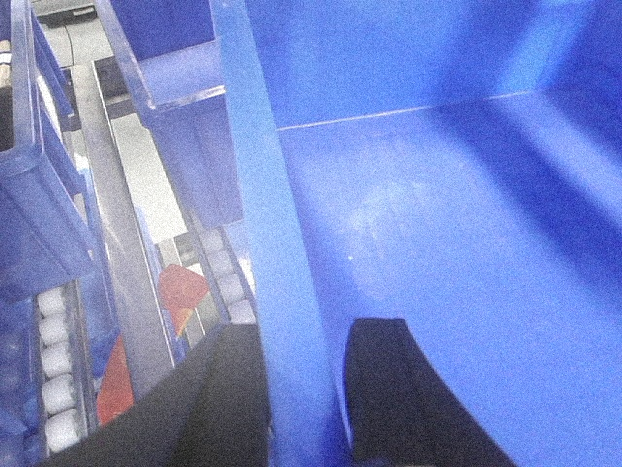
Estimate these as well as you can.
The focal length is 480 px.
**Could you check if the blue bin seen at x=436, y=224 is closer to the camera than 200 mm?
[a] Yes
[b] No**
[b] No

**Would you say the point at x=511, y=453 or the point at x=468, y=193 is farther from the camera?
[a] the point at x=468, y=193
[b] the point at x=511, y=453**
[a] the point at x=468, y=193

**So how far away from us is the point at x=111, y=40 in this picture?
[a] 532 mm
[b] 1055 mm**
[a] 532 mm

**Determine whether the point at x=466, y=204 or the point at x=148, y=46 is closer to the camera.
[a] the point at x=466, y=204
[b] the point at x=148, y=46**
[a] the point at x=466, y=204

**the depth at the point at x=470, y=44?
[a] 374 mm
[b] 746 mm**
[a] 374 mm

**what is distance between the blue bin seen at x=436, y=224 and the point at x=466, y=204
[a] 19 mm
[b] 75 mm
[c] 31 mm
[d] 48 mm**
[c] 31 mm

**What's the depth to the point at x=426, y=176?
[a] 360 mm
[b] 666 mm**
[a] 360 mm

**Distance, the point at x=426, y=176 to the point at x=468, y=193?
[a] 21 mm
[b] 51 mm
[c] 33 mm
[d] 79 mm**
[c] 33 mm

